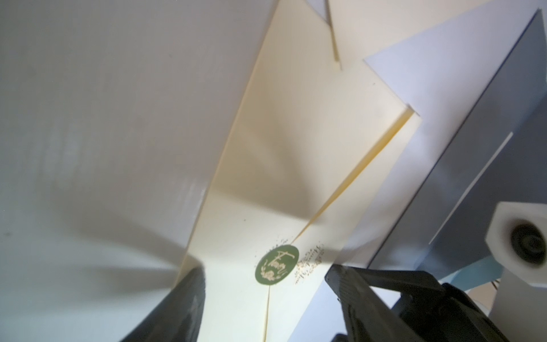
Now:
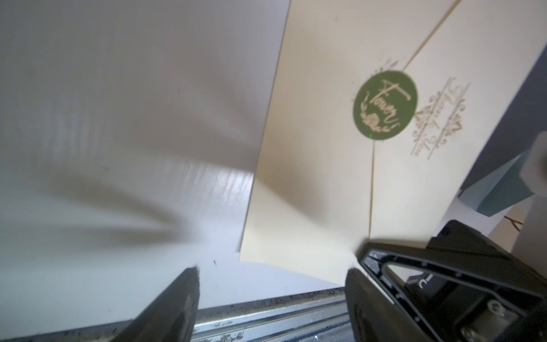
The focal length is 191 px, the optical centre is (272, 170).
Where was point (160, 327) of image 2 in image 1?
on the gripper
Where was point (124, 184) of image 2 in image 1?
out of view
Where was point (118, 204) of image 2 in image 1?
out of view
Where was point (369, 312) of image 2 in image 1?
on the gripper
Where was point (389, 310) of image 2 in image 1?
on the gripper
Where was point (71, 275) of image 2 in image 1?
out of view
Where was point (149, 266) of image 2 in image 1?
out of view
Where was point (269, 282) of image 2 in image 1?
out of view
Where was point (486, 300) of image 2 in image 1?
out of view
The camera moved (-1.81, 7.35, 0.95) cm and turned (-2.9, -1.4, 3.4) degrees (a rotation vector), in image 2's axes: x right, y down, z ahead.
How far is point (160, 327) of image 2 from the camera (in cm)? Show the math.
Same point in image 1: it moves with the camera, so can't triangulate
Depth ≈ 6.5 cm
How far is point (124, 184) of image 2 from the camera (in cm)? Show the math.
Same point in image 1: out of view, so can't triangulate
Depth ≈ 8.4 cm
